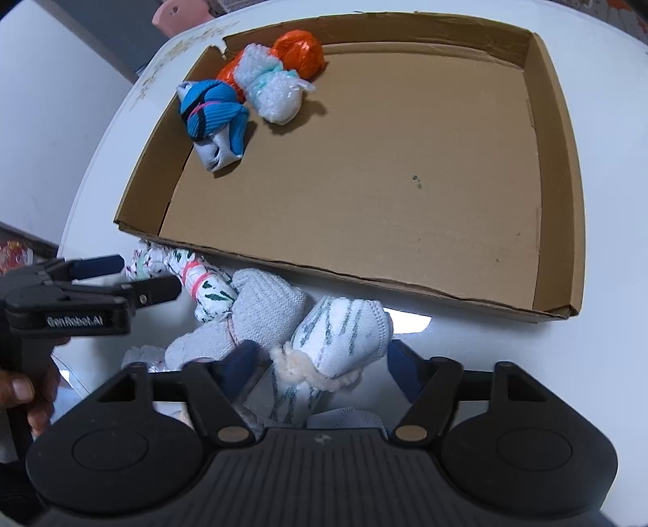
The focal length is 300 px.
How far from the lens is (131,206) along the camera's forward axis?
0.16m

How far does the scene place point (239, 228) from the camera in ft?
0.57

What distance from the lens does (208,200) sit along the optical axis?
7.23 inches

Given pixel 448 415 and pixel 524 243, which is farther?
pixel 524 243

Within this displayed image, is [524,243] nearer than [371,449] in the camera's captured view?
No

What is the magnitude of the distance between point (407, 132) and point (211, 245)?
14.2 cm

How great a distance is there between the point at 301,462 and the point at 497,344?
123 millimetres

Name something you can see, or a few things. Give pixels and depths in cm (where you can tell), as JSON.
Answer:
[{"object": "orange bag", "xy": [299, 48], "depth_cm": 16.0}, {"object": "fuzzy cream tie", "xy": [340, 332]}, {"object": "pink band", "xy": [195, 285]}, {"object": "shallow cardboard box", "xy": [137, 202], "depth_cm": 16.4}]

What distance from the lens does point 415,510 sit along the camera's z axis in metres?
0.04

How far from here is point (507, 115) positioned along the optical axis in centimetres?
14.5

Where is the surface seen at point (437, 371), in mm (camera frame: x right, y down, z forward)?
(32, 26, 87)

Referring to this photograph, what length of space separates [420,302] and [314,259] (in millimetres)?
61

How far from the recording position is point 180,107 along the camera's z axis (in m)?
0.17

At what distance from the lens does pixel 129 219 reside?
160 millimetres

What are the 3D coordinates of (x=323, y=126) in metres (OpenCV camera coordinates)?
(-0.008, -0.105, 0.171)

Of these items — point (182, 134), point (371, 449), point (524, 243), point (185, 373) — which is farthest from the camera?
point (182, 134)

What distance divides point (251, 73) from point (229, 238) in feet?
0.39

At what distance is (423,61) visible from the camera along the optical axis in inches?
6.50
